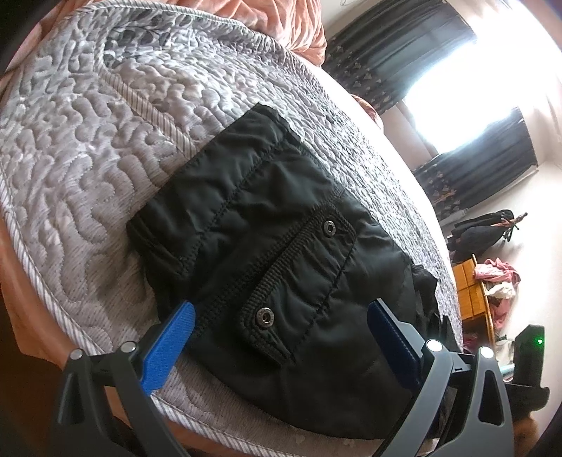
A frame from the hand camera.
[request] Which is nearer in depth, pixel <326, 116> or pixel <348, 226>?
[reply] pixel <348, 226>
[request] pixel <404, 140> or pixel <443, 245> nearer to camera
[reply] pixel <443, 245>
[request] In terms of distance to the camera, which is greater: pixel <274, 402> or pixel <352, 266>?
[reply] pixel <352, 266>
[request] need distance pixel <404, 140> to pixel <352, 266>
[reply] about 339.7 cm
